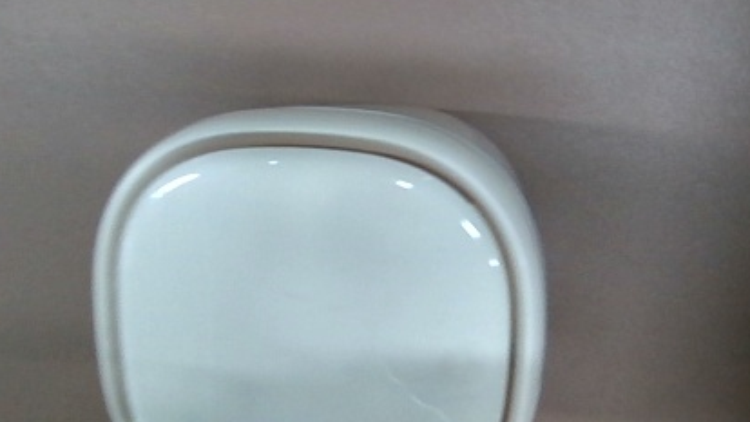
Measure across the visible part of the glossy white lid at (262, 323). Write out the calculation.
Physical size ≈ 13.1 cm
Opposite edges: (96, 323), (542, 323)
Size in the image = 542 - 96 = 446 px
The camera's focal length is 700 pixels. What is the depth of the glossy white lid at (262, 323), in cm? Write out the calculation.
Distance = focal length × physical size / size in the image = 700 × 13.1 / 446 = 20.6 cm
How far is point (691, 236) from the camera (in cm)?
31.9
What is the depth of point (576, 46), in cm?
30.3
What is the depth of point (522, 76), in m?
0.31
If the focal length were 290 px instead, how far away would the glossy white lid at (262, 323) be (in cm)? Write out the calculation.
Distance = focal length × physical size / size in the image = 290 × 13.1 / 446 = 8.5 cm
